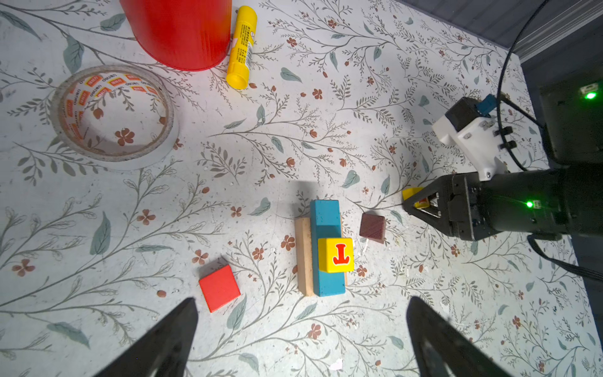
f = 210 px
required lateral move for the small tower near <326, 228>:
right
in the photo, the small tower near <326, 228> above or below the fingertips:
above
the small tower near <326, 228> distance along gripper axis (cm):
11.8
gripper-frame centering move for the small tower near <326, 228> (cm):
2.8 to the right / 4.6 down
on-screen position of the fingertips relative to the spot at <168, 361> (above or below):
above
